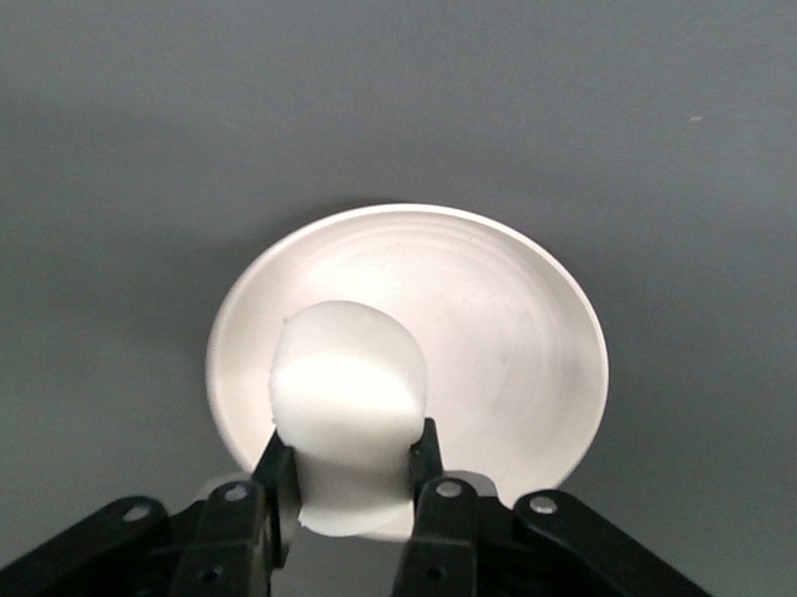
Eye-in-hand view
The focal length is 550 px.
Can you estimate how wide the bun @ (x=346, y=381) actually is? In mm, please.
39
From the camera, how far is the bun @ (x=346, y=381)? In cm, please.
13.9
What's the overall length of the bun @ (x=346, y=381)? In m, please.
0.065
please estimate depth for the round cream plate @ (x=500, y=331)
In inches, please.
11.1
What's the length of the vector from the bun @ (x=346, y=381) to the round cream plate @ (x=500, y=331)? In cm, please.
15.8
